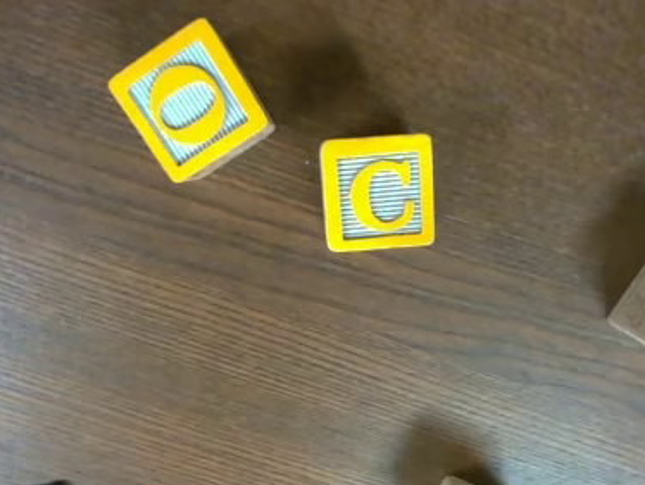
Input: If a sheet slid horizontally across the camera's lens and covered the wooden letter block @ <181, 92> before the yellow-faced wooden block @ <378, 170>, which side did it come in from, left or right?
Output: left
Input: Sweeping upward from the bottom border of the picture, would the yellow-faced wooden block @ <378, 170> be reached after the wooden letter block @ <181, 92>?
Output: no
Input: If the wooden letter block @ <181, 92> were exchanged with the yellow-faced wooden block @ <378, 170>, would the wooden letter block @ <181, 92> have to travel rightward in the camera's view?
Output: yes
